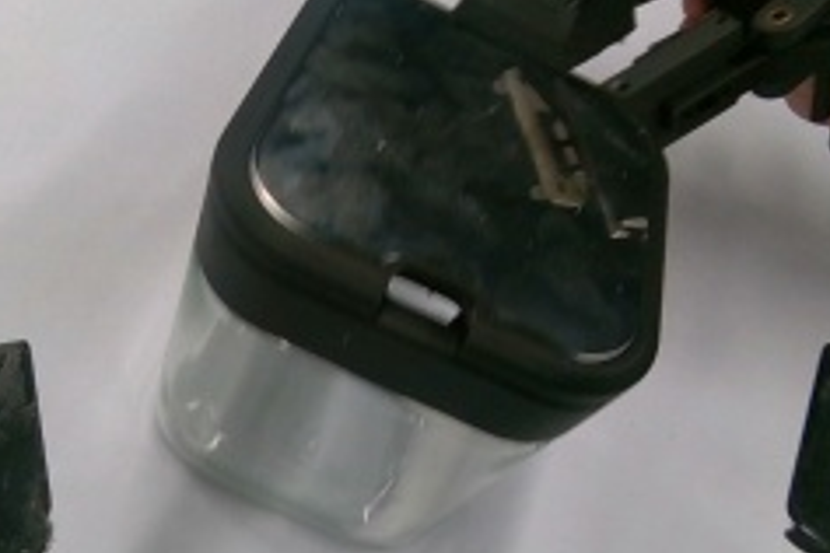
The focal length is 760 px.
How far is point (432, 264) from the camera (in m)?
0.109
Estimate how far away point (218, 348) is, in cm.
12.9
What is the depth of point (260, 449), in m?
0.151
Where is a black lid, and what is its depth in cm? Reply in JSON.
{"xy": [429, 243], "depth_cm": 11.1}
